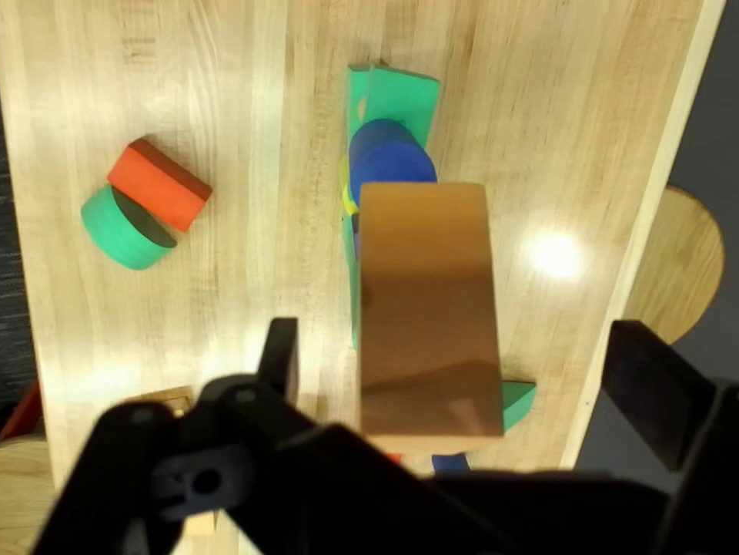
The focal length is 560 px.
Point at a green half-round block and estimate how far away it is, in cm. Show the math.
Position in the image: (129, 236)
Opposite edges: (90, 197), (155, 261)
Apparent span = √((155 − 90)² + (261 − 197)²) = 91 px
Actual span ≈ 7.5 cm
Depth = focal length × actual span ÷ apparent span = 560 × 7.5 ÷ 91 = 46.2 cm
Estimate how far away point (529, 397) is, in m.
0.620
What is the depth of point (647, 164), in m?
0.532
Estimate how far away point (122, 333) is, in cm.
56.4
